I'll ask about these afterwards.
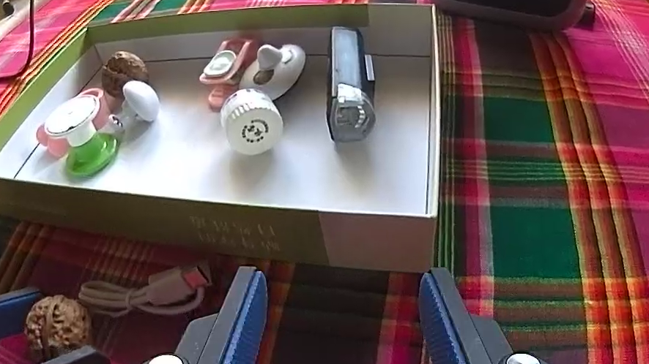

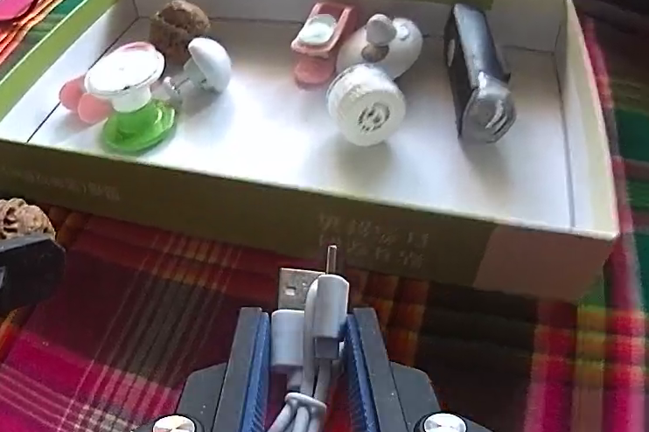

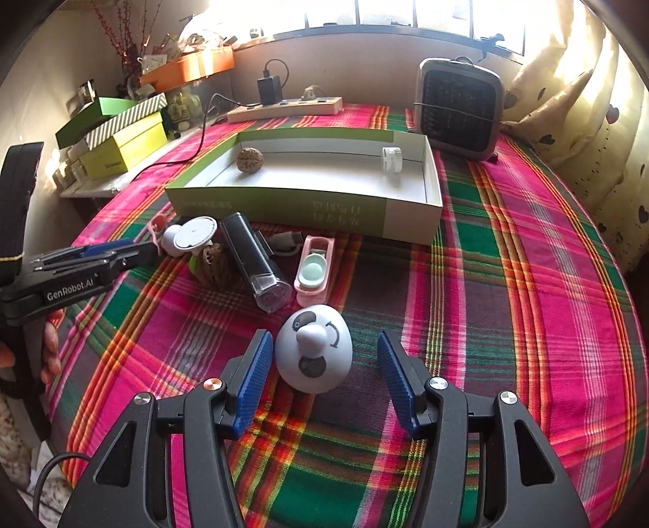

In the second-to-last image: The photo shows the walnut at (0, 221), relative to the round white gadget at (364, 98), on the left.
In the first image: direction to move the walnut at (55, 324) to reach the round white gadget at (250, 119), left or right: right
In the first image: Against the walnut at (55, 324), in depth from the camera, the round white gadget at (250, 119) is farther.
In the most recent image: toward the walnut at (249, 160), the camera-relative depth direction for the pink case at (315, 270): farther
